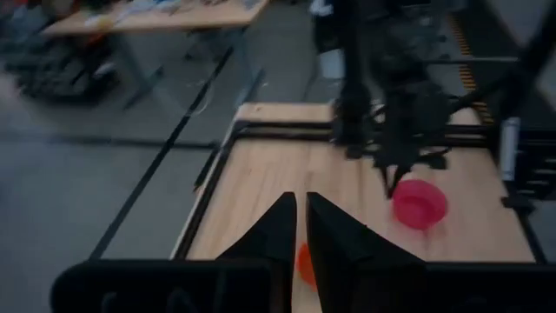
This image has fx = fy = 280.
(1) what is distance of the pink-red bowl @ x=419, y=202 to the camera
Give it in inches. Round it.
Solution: 26 in
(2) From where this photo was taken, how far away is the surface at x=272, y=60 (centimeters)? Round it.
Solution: 335 cm
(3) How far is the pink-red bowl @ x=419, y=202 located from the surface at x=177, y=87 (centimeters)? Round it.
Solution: 312 cm
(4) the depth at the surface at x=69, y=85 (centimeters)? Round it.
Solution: 305 cm
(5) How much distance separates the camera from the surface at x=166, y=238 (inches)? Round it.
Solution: 72 in
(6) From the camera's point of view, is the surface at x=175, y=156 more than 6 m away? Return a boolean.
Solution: false
